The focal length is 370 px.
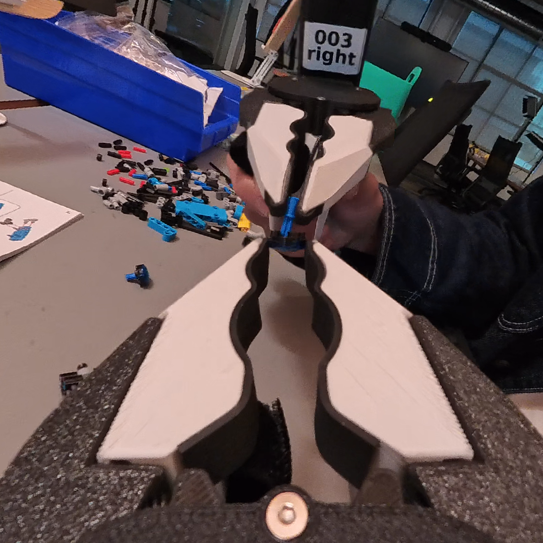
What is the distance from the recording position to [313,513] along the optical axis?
0.05 meters

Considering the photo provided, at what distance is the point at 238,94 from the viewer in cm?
66.9

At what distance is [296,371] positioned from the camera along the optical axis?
279 millimetres

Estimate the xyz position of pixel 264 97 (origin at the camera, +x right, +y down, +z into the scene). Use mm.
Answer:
(-3, -105, 226)

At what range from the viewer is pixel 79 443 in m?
0.07

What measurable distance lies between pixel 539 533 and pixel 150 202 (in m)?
0.42

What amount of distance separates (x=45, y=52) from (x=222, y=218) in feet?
1.09

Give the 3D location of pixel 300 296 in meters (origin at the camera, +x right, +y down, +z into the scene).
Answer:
(0.030, 0.026, 0.368)

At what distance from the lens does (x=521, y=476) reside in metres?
0.06

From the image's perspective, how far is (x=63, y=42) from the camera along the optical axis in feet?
1.60

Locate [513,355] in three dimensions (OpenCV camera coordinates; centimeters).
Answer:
(23.9, 8.4, 34.7)

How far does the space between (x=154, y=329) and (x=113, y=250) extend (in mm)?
254

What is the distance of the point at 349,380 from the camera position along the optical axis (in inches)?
2.97

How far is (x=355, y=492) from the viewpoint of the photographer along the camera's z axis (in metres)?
0.21

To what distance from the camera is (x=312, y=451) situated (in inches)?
8.88

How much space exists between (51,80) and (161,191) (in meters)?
0.25
